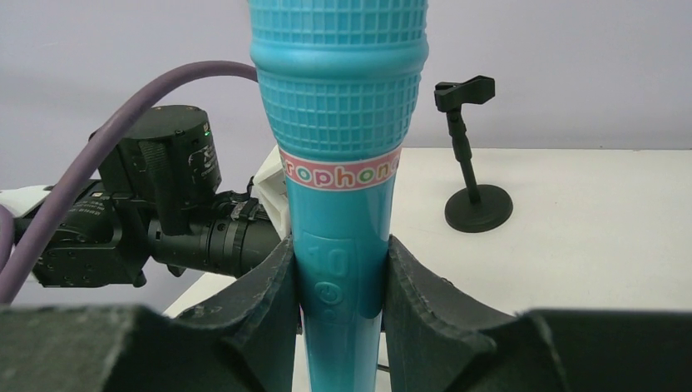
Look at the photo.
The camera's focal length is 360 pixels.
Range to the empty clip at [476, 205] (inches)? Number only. 23.4
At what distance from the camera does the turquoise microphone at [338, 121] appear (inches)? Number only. 3.4
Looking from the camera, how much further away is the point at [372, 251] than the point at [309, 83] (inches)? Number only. 1.2
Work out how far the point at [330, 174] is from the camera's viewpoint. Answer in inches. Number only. 3.8
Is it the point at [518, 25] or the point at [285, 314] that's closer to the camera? point at [285, 314]
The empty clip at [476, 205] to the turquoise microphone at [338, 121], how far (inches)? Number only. 21.8
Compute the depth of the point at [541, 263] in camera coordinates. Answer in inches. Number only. 18.8
